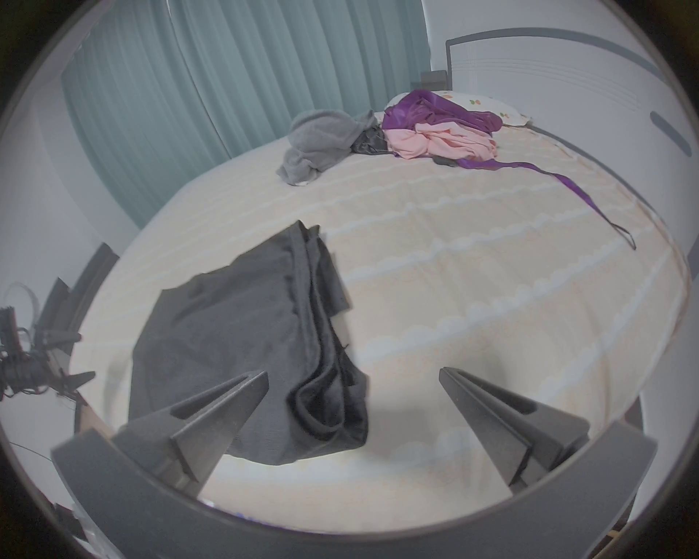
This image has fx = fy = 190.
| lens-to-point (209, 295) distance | 7.6 inches |
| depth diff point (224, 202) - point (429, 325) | 11.4 inches |
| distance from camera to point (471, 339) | 4.8 inches |
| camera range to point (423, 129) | 11.8 inches |
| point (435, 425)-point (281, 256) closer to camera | Point (435, 425) |
